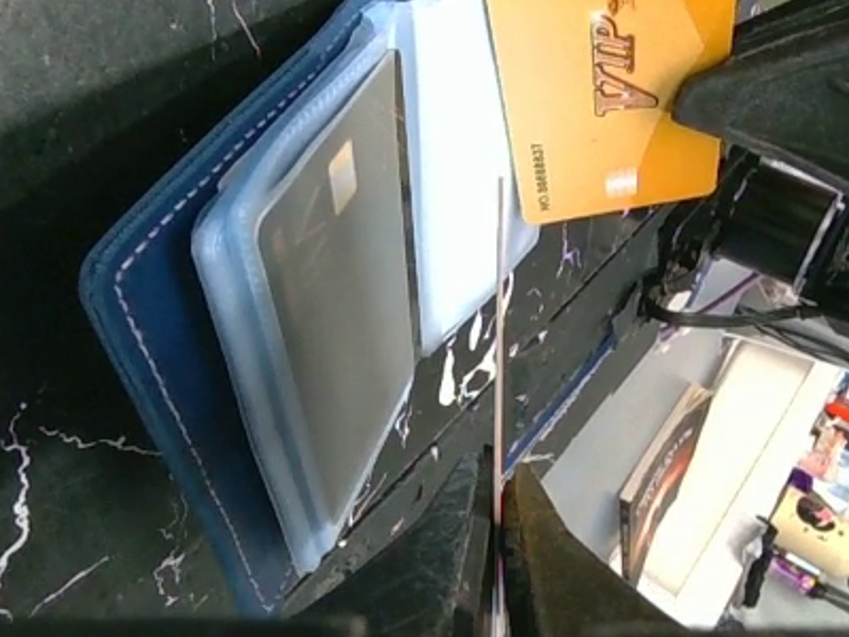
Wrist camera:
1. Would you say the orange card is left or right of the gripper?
In this image, the orange card sits on the gripper's right.
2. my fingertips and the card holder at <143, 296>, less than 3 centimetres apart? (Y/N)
N
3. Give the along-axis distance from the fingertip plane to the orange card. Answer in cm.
The approach-axis offset between the TCP and the orange card is 9.2 centimetres.
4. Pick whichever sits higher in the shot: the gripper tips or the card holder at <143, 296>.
The card holder at <143, 296> is higher in the shot.
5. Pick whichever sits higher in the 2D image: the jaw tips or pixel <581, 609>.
The jaw tips are higher in the 2D image.
